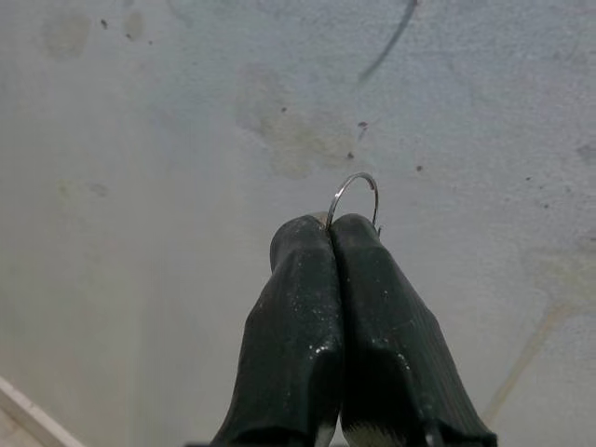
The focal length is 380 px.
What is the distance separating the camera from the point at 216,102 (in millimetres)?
360

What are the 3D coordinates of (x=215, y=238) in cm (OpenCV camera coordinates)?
(-8.8, 1.9, 40.5)

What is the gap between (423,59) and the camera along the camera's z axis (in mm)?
267

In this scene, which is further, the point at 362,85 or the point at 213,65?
the point at 213,65

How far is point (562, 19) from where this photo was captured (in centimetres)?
22.8

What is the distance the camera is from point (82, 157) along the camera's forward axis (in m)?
0.478

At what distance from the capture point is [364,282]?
0.067 meters

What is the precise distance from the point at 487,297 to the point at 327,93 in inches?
8.06

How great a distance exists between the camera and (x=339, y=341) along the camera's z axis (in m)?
0.059

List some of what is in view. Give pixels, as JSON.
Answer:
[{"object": "key ring", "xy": [354, 197]}]

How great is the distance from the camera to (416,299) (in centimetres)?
6.7

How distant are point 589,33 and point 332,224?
23.5cm

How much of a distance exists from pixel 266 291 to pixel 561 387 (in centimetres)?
31.8

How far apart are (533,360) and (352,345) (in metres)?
0.298

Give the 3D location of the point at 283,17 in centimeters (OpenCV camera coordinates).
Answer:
(-1.1, -16.8, 30.8)

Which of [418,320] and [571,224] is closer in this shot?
[418,320]

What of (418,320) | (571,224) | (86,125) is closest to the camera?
(418,320)

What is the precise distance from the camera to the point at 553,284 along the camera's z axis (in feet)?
0.875
